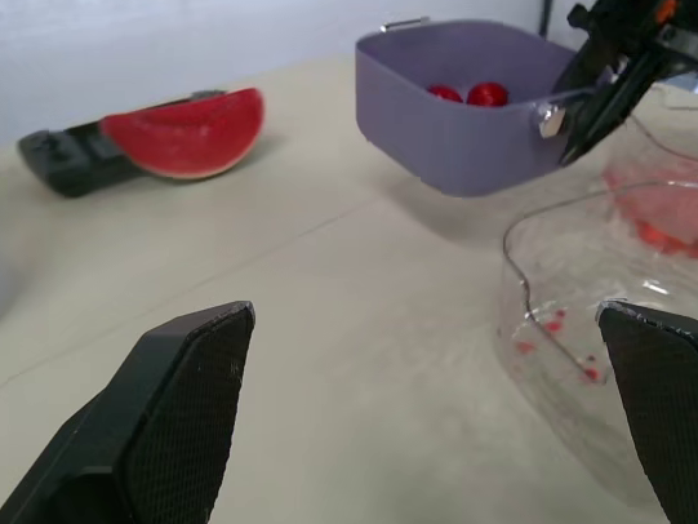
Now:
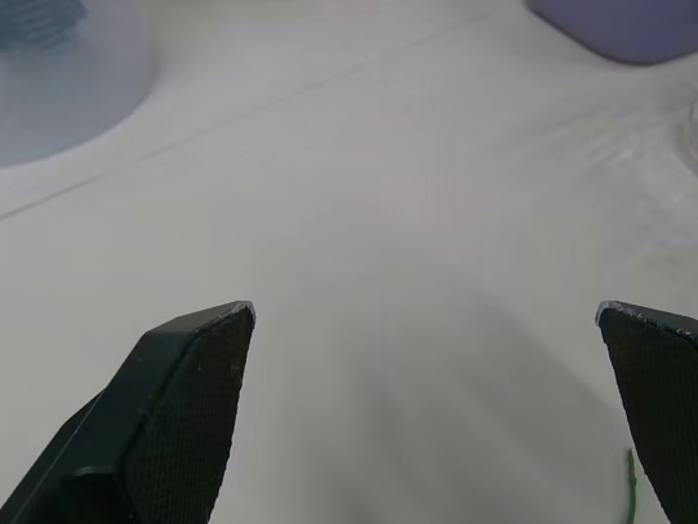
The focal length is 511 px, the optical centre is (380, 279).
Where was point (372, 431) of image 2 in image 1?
out of view
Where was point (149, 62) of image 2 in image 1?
[7, 291]
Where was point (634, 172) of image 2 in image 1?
[450, 379]
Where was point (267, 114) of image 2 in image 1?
[113, 337]
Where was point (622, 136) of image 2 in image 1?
[446, 339]
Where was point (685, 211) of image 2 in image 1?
[493, 421]
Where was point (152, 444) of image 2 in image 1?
on the gripper
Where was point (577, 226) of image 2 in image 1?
[383, 448]
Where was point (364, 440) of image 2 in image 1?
out of view
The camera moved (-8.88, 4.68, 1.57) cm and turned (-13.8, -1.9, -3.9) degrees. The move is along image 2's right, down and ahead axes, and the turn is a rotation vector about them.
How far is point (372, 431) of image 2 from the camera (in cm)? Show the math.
Same point in image 1: out of view, so can't triangulate
Estimated depth ≈ 17.7 cm
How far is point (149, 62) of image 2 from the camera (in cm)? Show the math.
Same point in image 1: (7, 291)
Lens distortion: small
Corrected for the turn = (7, 291) rotated by (13.8, 1.9, 3.9) degrees = (26, 142)
Disparity in x = 26 - 149 = -123 px
Pixels from centre = 26 - 380 = -354 px
Depth = (focal length × move right - pixels from centre × move ahead) / disparity = (511 × (-8.88) - (-354) × 1.57) / (-123) = (-4537.68 - (-555.78)) / (-123) = -3981.9 / (-123) = 32.4 cm
